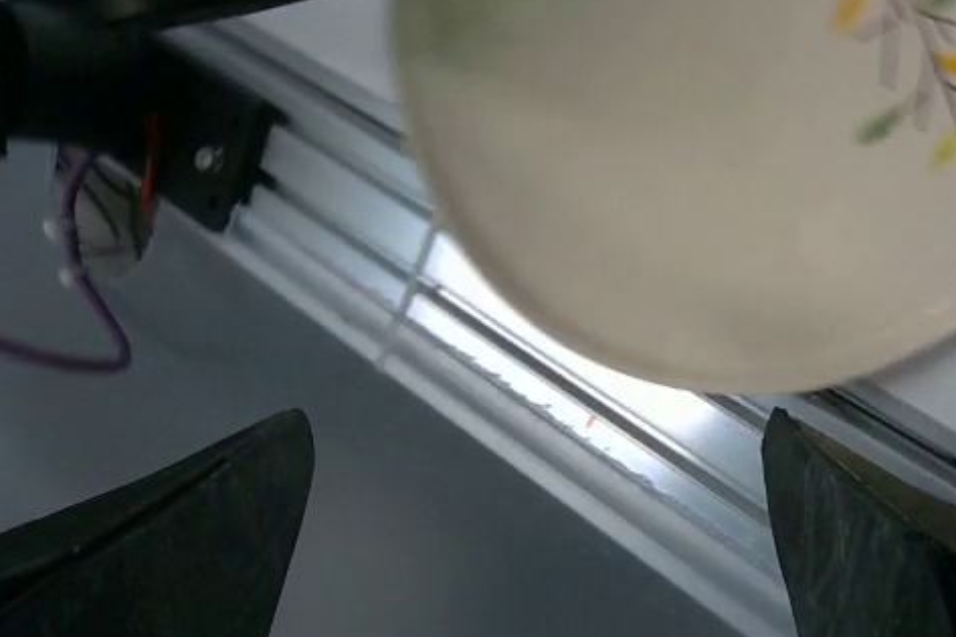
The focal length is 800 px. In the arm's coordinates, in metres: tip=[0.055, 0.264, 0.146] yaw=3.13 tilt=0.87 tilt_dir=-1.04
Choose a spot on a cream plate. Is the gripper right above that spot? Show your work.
Cream plate: pixel (758, 118)
Spot straight below the gripper: (749, 345)
Gap right in the picture ≈ -0.005 m
Gap up in the picture ≈ 0.071 m
Picture right, in the arm's axes = (cos(yaw), sin(yaw)) = (cos(3.13), sin(3.13)) = (-1.000, 0.012)
Picture up, in the arm's axes = (-sin(yaw), cos(yaw)) = (-0.012, -1.000)
Move = gap right × picture right + gap up × picture up = -0.005 × (-1.000, 0.012) + 0.071 × (-0.012, -1.000) = (0.004, -0.071) m
Goal = tip + move = (0.055, 0.264) + (0.004, -0.071) = (0.059, 0.193) m
Distance to move = √(0.004² + (-0.071)²) = 0.071 m
Lined up (within 0.02 m)? 0.071 ≥ 0.02, so no
